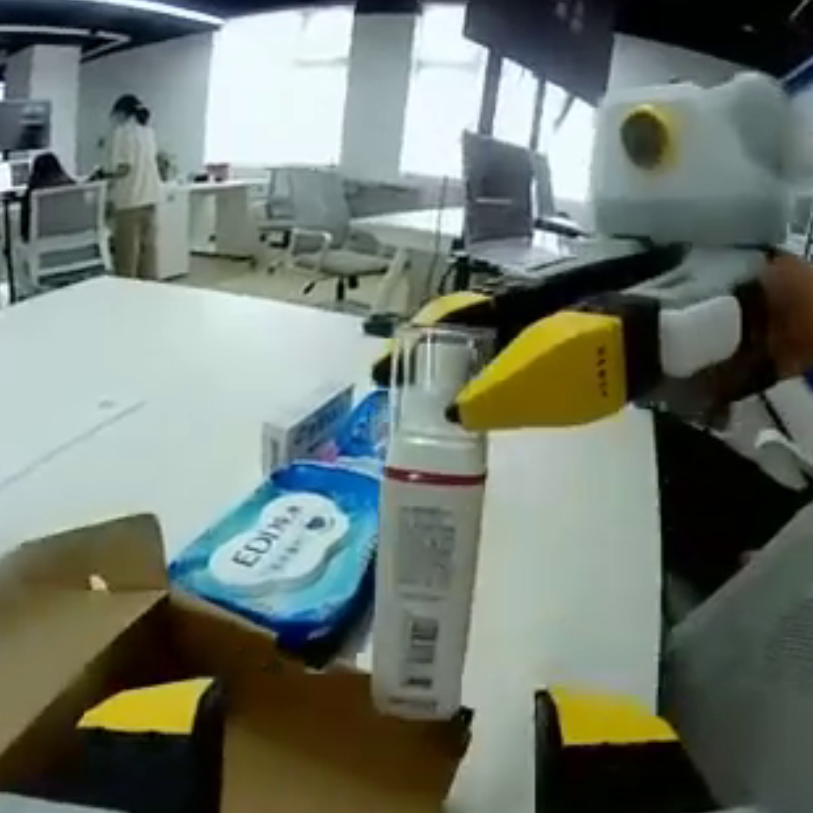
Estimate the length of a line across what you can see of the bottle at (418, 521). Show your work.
Real size ≈ 2.6 cm
Opposite edges: (380, 518), (480, 526)
Size in the image = √((480 - 380)² + (526 - 518)²) = 100 px
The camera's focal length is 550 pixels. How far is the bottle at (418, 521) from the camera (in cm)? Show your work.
Distance = focal length · real size / size in the image = 550 · 2.6 / 100 = 14.3 cm
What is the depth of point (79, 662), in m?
0.20
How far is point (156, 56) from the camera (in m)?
4.36
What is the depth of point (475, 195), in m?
1.00
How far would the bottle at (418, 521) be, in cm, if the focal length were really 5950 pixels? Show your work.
Distance = focal length · real size / size in the image = 5950 · 2.6 / 100 = 154.7 cm
